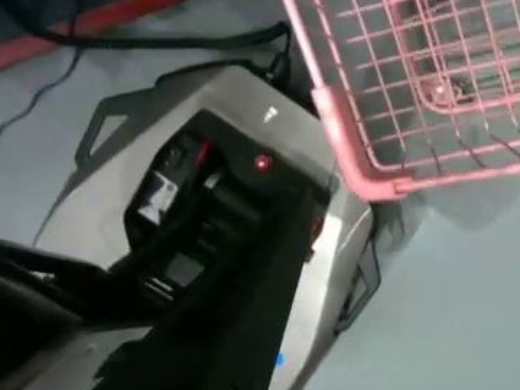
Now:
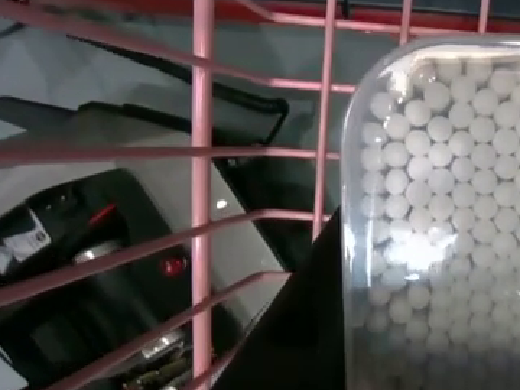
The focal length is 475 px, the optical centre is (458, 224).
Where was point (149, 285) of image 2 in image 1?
[252, 183]
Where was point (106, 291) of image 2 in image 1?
[228, 204]
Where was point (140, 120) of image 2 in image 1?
[198, 71]
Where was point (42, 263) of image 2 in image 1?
[179, 205]
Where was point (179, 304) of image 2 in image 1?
[278, 190]
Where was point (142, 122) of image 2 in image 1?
[200, 72]
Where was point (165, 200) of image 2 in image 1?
[238, 119]
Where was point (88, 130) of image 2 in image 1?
[169, 94]
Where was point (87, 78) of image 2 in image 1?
[140, 78]
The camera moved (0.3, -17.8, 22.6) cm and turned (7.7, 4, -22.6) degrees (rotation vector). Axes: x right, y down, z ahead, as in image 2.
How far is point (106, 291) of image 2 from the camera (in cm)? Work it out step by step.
In image 1: (228, 204)
Lens distortion: small
Without the rotation = (228, 204) rotated by (-7.7, -4, 22.6) degrees = (203, 171)
Parallax in y = 171 − 291 = -120 px
Pixels from centre = 171 − 224 = -53 px
Depth = (focal length × move down − pixels from centre × move ahead) ÷ parallax = (475 × (-17.8) − (-53) × 22.6) ÷ (-120) = (-8455 − (-1197.8)) ÷ (-120) = -7257.2 ÷ (-120) = 60.5 cm
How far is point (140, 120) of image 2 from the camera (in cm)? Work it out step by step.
In image 1: (198, 71)
Lens distortion: small
Without the rotation = (198, 71) rotated by (-7.7, -4, 22.6) degrees = (235, 41)
Parallax in x = 235 − 140 = 95 px
Pixels from centre = 235 − 458 = -223 px
Depth = (focal length × move right − pixels from centre × move ahead) ÷ parallax = (475 × 0.3 − (-223) × 22.6) ÷ 95 = (142.5 − (-5039.8)) ÷ 95 = 5182.3 ÷ 95 = 54.6 cm
